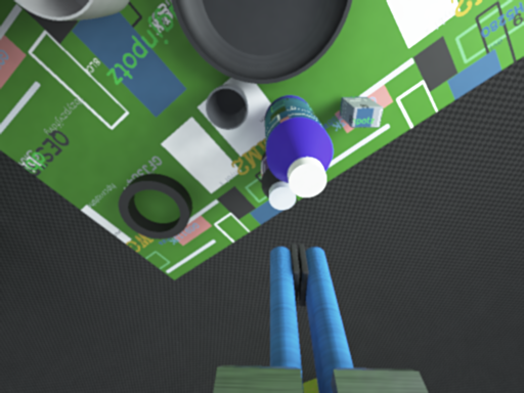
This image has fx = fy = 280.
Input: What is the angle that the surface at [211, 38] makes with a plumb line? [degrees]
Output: 60
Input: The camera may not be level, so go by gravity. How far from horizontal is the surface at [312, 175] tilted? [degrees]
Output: 0
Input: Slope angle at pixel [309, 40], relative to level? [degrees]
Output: 29
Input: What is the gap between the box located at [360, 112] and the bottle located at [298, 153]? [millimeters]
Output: 35
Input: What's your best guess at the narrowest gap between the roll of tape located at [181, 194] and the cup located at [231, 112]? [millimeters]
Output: 123
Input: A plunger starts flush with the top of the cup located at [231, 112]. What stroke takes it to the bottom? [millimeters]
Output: 47
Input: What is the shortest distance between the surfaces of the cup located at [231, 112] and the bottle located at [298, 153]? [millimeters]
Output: 24
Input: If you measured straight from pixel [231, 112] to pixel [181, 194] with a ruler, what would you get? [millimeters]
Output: 139
